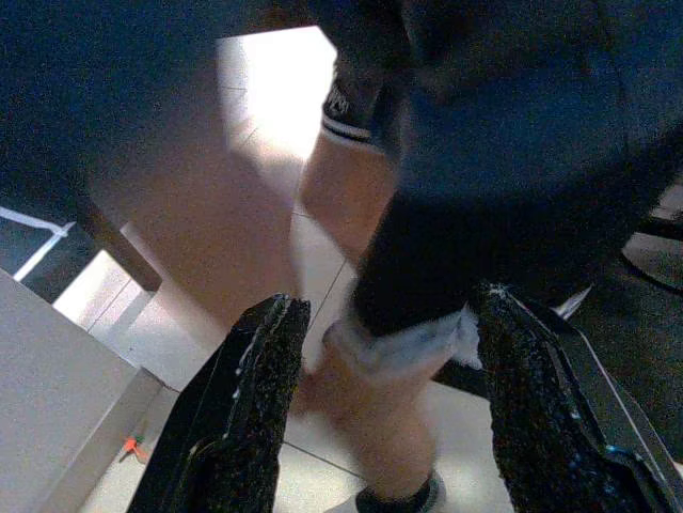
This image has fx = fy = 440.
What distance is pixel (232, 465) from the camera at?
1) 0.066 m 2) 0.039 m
1

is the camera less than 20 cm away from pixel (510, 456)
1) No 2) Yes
2

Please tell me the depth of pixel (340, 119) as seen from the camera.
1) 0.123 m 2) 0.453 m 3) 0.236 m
2

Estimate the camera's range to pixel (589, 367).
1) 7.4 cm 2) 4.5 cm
1

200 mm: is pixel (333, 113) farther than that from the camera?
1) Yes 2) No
1

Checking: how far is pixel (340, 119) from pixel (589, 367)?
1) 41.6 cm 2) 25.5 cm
1

